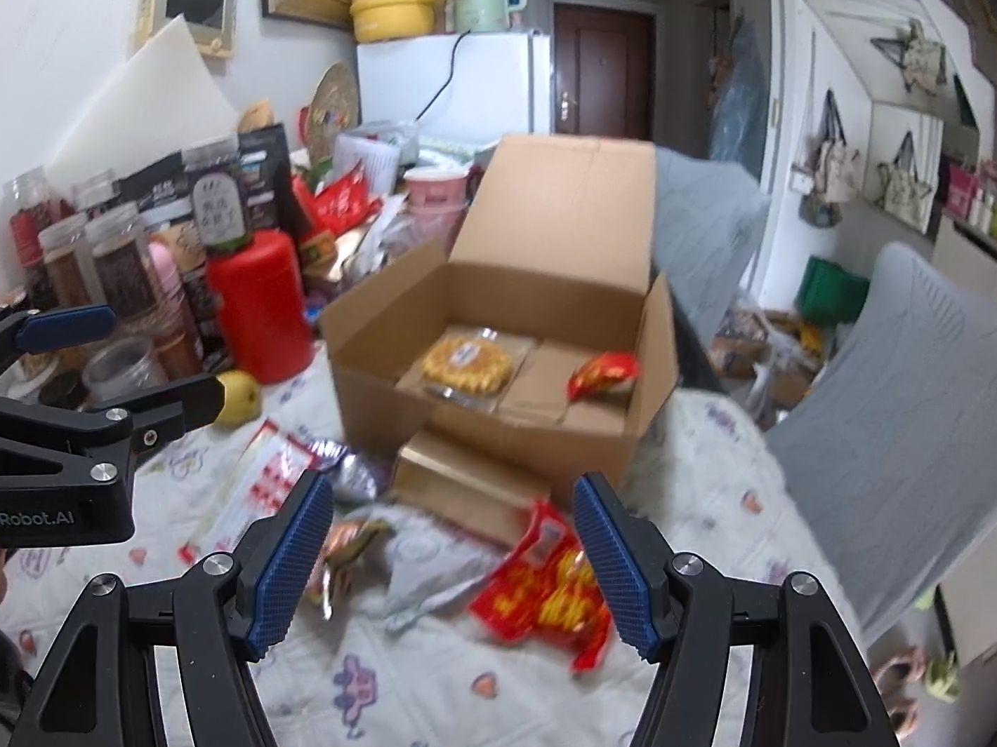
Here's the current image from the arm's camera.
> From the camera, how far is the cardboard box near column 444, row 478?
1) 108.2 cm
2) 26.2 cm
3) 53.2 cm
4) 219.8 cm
2
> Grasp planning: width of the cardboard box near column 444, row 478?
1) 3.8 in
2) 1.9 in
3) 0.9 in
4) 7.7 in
2
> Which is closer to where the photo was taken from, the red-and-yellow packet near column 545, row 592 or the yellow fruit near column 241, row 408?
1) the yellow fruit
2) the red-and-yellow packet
2
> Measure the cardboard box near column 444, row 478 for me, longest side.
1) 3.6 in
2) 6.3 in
1
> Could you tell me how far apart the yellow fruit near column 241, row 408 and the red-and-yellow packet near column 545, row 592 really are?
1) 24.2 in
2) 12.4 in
2
